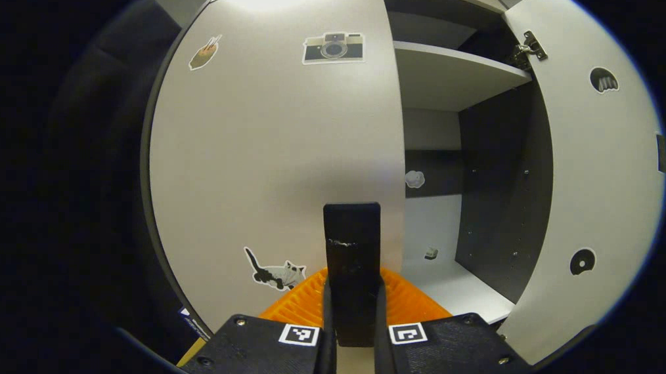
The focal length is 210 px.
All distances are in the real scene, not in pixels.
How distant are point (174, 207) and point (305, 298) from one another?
0.155m

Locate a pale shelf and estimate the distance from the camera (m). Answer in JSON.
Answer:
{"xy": [451, 73], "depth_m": 0.231}

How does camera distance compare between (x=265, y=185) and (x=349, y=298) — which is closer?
(x=349, y=298)

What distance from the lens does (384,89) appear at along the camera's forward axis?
0.137 metres

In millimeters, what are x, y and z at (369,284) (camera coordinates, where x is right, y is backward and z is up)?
(20, -111, -66)

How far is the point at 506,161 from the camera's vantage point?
281mm

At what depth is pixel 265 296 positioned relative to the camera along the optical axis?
0.159 m

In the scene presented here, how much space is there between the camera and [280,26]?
0.456 ft

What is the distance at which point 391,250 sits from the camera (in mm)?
143

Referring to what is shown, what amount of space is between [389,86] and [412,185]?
14.85 inches

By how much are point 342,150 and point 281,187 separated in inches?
2.09

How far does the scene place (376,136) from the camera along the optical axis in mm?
140

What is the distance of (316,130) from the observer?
0.469ft

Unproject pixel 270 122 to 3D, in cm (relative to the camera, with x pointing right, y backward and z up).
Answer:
(-4.7, -14.5, 5.4)

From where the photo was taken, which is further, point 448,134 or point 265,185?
point 448,134

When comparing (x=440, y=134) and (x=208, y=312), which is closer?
(x=208, y=312)

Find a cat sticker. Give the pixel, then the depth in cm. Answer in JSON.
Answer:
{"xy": [275, 273], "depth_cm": 15.5}

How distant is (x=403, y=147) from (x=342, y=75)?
0.078 m

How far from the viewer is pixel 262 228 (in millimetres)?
152
